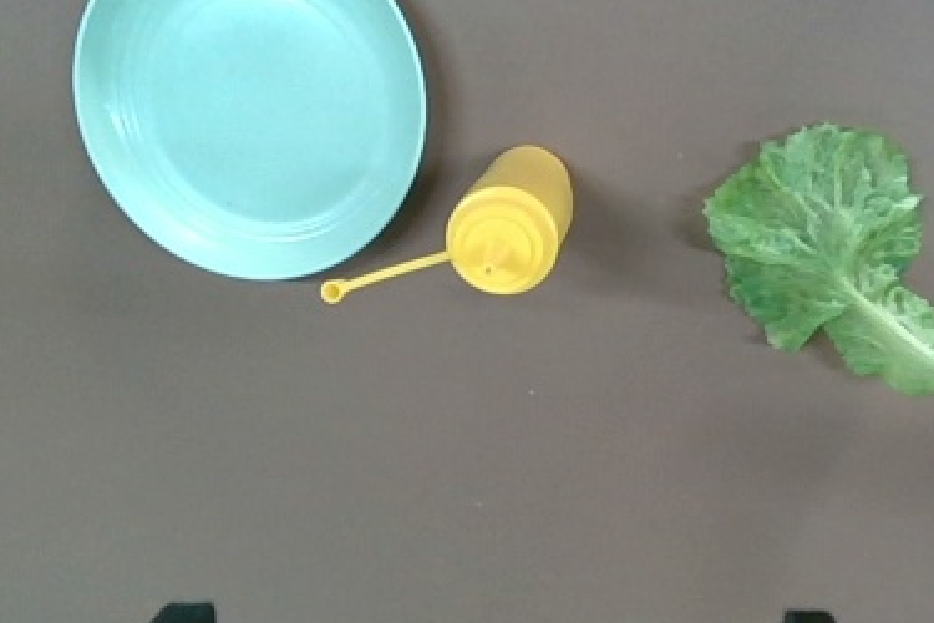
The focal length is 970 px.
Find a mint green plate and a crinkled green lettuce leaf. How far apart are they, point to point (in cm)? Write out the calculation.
Mint green plate: pixel (250, 93), depth ≈ 54.0 cm
Crinkled green lettuce leaf: pixel (828, 247), depth ≈ 51.8 cm
Offset across the image ≈ 33.0 cm
Depth offset = 54.0 − 51.8 = 2.2 cm
Distance = √(offset across the image² + depth offset²) = √(33.0² + 2.2²) = 33.1 cm
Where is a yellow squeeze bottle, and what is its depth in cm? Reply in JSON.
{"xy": [509, 223], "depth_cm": 40.0}
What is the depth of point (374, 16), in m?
0.512
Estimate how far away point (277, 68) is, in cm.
53.5
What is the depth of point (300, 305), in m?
0.576
